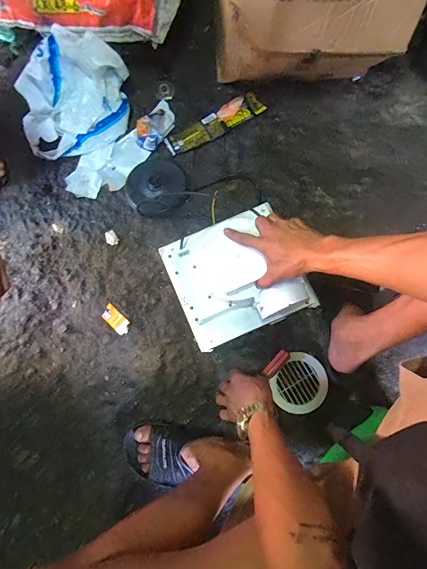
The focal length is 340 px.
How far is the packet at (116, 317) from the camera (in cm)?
76.5
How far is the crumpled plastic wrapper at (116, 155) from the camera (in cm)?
83.3
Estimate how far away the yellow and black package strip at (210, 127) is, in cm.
87.0
